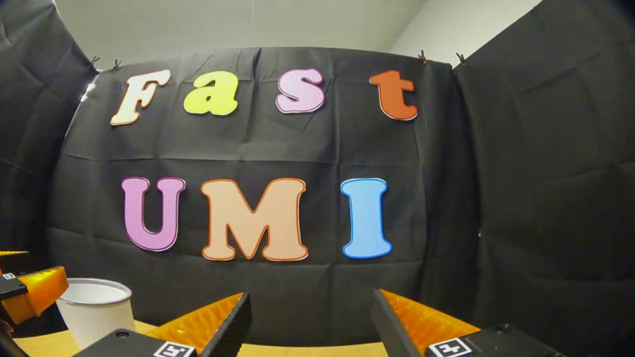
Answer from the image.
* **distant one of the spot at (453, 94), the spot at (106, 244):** spot at (453, 94)
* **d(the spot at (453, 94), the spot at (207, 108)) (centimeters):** 99
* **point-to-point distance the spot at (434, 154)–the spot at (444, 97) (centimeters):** 31
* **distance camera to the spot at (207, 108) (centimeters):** 80
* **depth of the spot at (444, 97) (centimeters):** 90
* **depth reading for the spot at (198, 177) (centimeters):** 73
